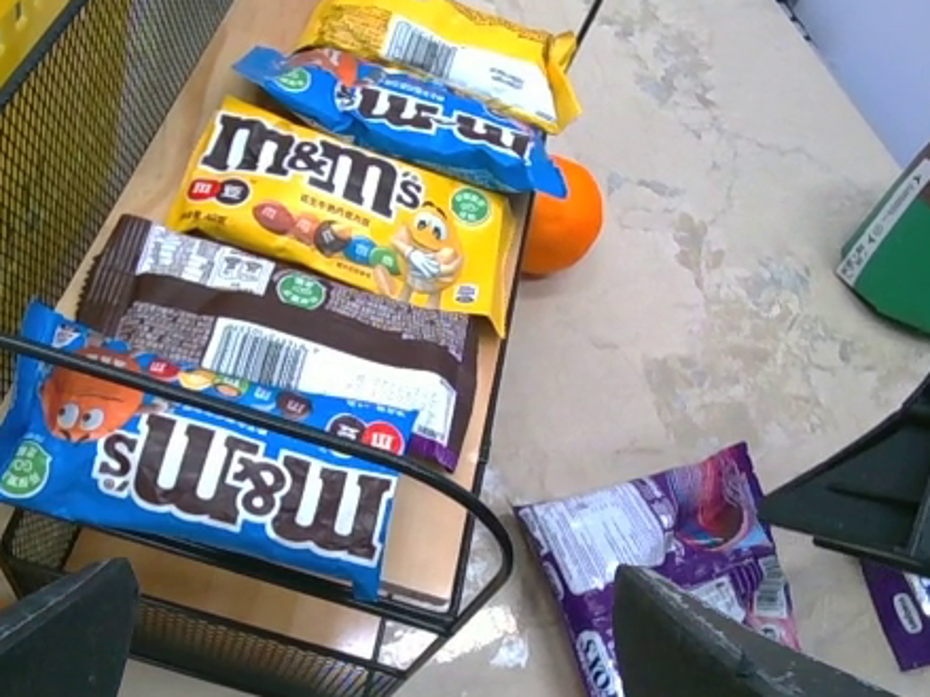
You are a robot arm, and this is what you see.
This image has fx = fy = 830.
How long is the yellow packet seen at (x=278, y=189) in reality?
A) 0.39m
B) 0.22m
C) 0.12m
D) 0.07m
C
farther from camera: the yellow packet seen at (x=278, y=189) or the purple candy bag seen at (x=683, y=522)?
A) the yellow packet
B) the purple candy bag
B
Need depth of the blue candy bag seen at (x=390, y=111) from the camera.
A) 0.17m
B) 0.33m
B
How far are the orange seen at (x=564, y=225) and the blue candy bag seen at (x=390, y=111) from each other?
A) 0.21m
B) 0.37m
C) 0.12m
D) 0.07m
A
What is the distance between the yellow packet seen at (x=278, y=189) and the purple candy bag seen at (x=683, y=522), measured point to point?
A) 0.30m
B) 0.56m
A
